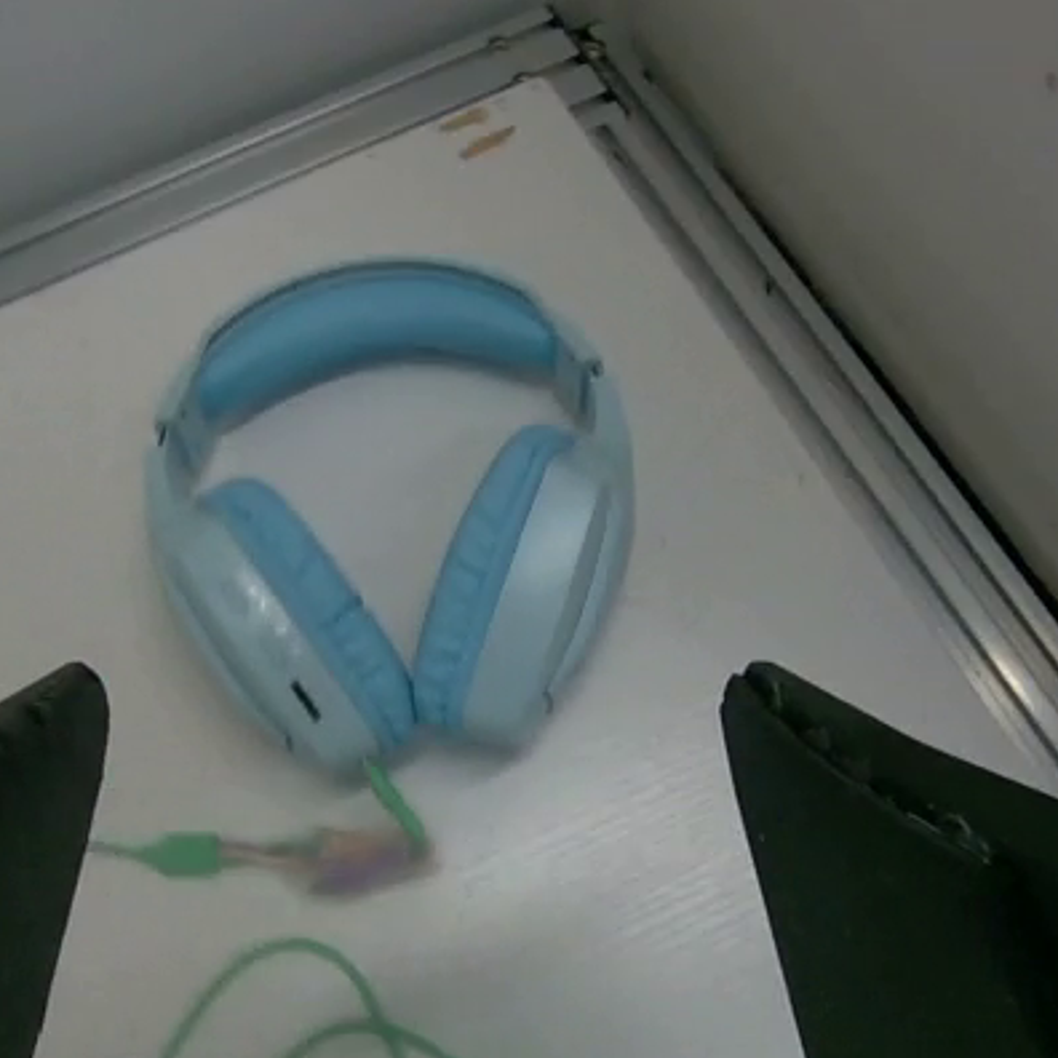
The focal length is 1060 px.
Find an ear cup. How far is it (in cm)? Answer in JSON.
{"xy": [281, 543], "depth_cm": 34.9}
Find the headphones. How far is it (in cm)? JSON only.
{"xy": [535, 557], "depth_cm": 34.3}
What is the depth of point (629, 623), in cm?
41.6
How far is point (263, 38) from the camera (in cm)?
51.5
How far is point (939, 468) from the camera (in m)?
0.452
